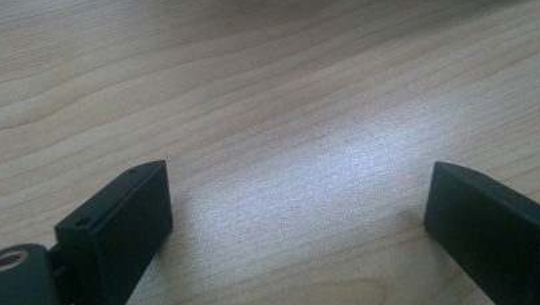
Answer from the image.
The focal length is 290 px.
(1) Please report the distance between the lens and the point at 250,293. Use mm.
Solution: Roughly 115 mm from the viewpoint.
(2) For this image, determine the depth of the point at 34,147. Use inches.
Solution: Approximately 6.0 in.
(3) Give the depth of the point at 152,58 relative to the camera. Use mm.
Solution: Maybe 177 mm.
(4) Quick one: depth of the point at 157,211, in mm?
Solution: Around 91 mm.
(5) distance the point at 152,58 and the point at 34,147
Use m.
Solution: Best guess: 0.079 m.
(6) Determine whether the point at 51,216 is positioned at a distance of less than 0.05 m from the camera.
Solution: no
